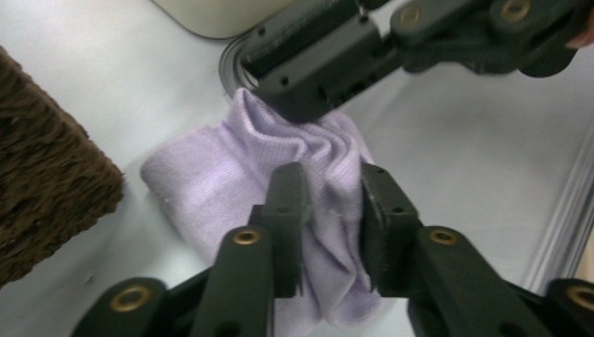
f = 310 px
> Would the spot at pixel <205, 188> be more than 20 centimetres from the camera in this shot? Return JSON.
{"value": false}
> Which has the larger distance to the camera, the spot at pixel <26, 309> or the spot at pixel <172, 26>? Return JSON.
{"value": "spot at pixel <172, 26>"}
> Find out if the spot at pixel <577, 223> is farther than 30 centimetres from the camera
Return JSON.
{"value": false}
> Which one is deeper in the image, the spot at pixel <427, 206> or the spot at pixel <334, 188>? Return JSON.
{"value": "spot at pixel <427, 206>"}
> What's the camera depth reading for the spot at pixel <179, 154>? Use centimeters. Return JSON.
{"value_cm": 9.9}
